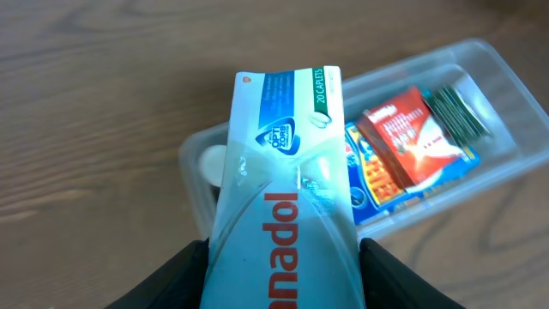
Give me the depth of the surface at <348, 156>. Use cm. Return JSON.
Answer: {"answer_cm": 30.2}
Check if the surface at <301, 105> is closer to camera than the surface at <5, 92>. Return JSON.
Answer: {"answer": true}
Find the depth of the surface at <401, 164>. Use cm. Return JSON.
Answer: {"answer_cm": 27.6}
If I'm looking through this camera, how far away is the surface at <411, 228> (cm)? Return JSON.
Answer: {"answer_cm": 31.4}
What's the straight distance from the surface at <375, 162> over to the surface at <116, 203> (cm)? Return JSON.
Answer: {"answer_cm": 29.2}
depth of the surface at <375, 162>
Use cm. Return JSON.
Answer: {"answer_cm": 30.3}
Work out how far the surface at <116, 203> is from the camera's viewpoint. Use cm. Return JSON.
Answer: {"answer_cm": 31.1}
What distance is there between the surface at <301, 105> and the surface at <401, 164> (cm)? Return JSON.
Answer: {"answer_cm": 20.2}
